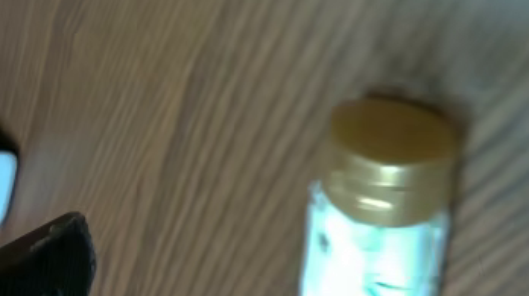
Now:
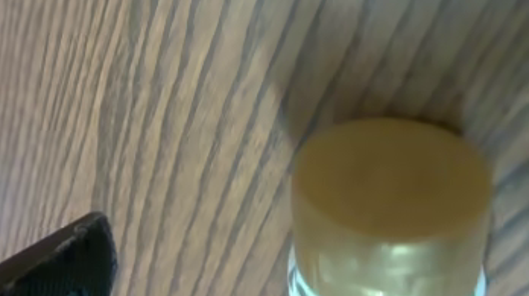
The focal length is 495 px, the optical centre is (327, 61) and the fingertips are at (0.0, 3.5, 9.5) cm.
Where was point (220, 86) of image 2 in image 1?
[278, 70]
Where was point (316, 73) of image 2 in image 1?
[350, 64]
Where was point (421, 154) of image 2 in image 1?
[411, 122]
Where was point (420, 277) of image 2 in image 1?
[396, 190]
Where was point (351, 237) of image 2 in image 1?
[355, 159]
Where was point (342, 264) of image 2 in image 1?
[350, 177]
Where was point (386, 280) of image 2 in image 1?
[376, 190]
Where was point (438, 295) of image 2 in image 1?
[407, 206]
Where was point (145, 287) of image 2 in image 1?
[197, 223]
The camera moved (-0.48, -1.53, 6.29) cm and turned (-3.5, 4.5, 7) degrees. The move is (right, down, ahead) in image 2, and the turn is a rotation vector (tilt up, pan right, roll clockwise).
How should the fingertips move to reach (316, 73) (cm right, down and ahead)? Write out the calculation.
Match in image 1: (350, 64)
Lens distortion: small
With the camera's turn undone = (350, 64) rotated by (3.5, -4.5, -7) degrees = (310, 33)
Disparity in y = 33 - 73 = -40 px
Pixels from centre = 33 - 61 = -28 px
Depth = (focal length * move down - pixels from centre * move ahead) / disparity = (495 * (-1.53) - (-28) * 6.29) / (-40) = (-757.35 - (-176.12)) / (-40) = -581.23 / (-40) = 14.5 cm
Right of the camera = (x - centre x) * depth / focal length = (316 - 327) * 14.5 / 495 = -0.3 cm
Down from the camera = (y - centre y) * depth / focal length = (73 - 61) * 14.5 / 495 = 0.4 cm
From the fingertips = (right, down, depth) - fingertips = (-0.3, 0.4, 14.5) - (0.0, 3.5, 9.5) = (-0.3, -3.1, 5.0) cm
Between the fingers? no
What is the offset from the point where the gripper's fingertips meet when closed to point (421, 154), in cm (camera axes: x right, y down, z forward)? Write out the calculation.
Match in image 1: (411, 122)
Lens distortion: small
With the camera's turn undone = (411, 122) rotated by (3.5, -4.5, -7) degrees = (376, 83)
Disparity in y = 83 - 154 = -71 px
Pixels from centre = 83 - 61 = 22 px
Depth = (focal length * move down - pixels from centre * move ahead) / disparity = (495 * (-1.53) - 22 * 6.29) / (-71) = (-757.35 - 138.38) / (-71) = -895.73 / (-71) = 12.6 cm
Right of the camera = (x - centre x) * depth / focal length = (421 - 327) * 12.6 / 495 = 2.4 cm
Down from the camera = (y - centre y) * depth / focal length = (154 - 61) * 12.6 / 495 = 2.4 cm
From the fingertips = (right, down, depth) - fingertips = (2.4, 2.4, 12.6) - (0.0, 3.5, 9.5) = (2.4, -1.1, 3.1) cm
Between the fingers? no
